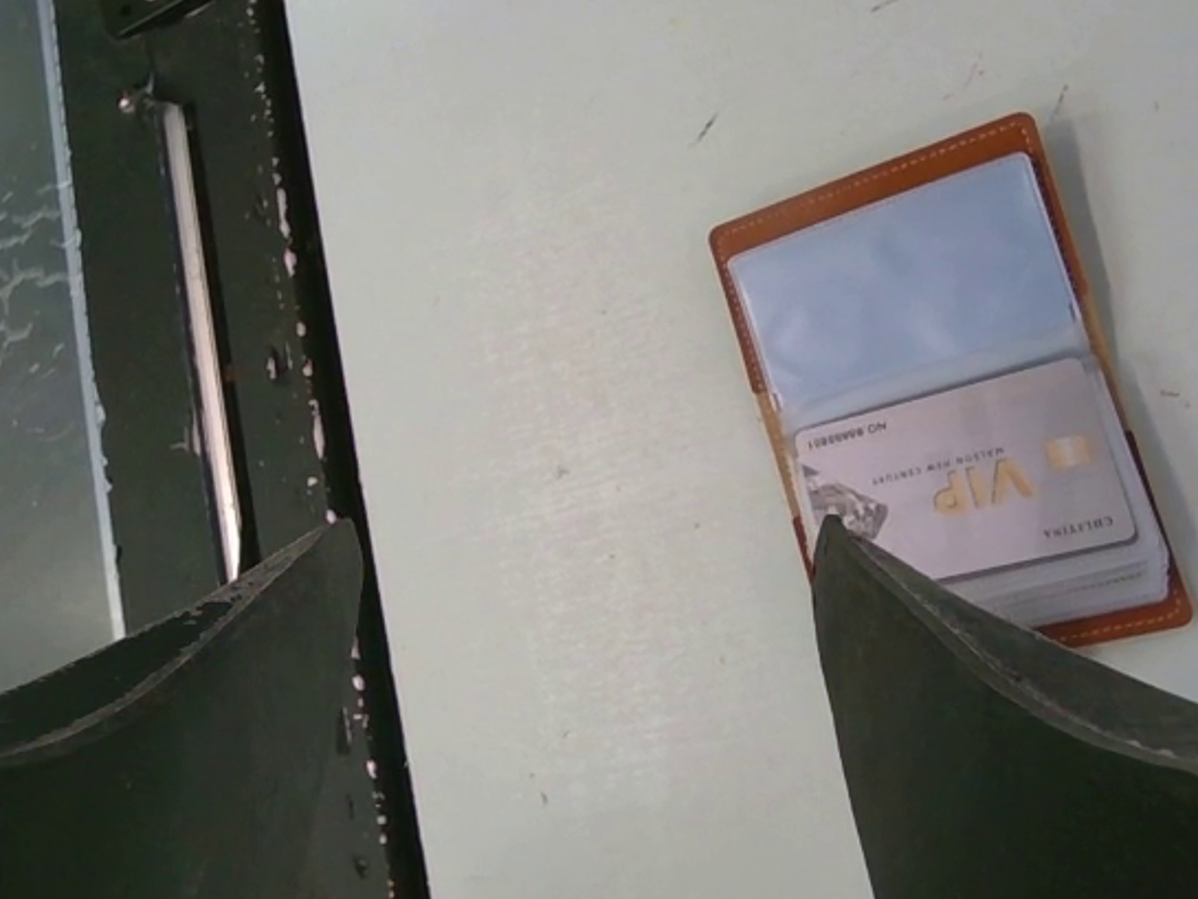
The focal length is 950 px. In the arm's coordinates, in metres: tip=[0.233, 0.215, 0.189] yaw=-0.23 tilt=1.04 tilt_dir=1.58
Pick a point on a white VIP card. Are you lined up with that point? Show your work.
White VIP card: at (970, 478)
Spot straight below the gripper: (787, 541)
Gap right in the image ≈ 0.057 m
Gap up in the image ≈ 0.020 m
Image right, in the arm's axes = (cos(yaw), sin(yaw)) = (cos(-0.23), sin(-0.23)) = (0.974, -0.228)
Image up, in the arm's axes = (-sin(yaw), cos(yaw)) = (0.228, 0.974)
Move = gap right × image right + gap up × image up = 0.057 × (0.974, -0.228) + 0.020 × (0.228, 0.974) = (0.060, 0.006) m
Goal = tip + move = (0.233, 0.215) + (0.060, 0.006) = (0.293, 0.221) m
Distance to move = √(0.060² + 0.006²) = 0.060 m
Lined up (within 0.02 m)? 0.060 ≥ 0.02, so no
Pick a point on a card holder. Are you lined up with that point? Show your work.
Card holder: at (904, 286)
Spot straight below the gripper: (787, 541)
Gap right in the image ≈ 0.040 m
Gap up in the image ≈ 0.078 m
Image right, in the arm's axes = (cos(yaw), sin(yaw)) = (cos(-0.23), sin(-0.23)) = (0.974, -0.228)
Image up, in the arm's axes = (-sin(yaw), cos(yaw)) = (0.228, 0.974)
Move = gap right × image right + gap up × image up = 0.040 × (0.974, -0.228) + 0.078 × (0.228, 0.974) = (0.057, 0.067) m
Goal = tip + move = (0.233, 0.215) + (0.057, 0.067) = (0.290, 0.282) m
Distance to move = √(0.057² + 0.067²) = 0.088 m
Lined up (within 0.02 m)? 0.088 ≥ 0.02, so no
